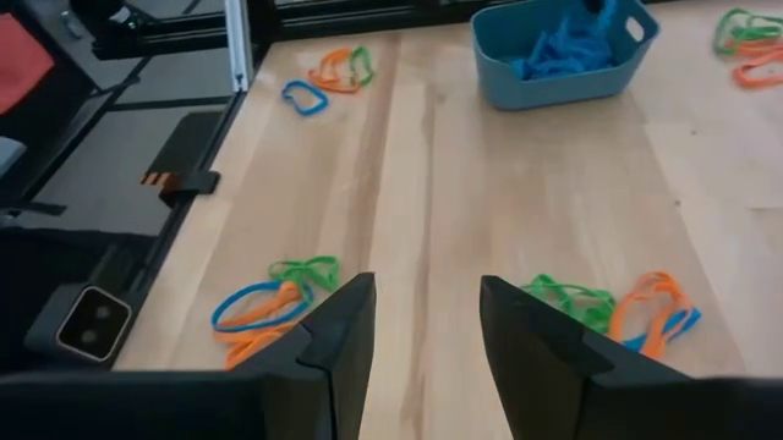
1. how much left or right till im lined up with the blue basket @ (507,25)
Right: 10.6 centimeters.
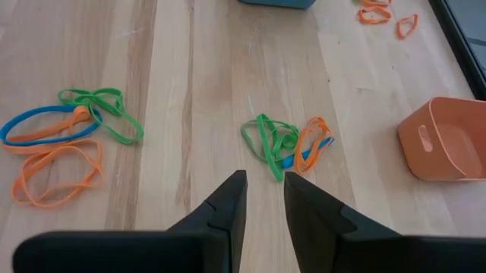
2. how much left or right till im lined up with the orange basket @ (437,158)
Right: 21.2 centimeters.
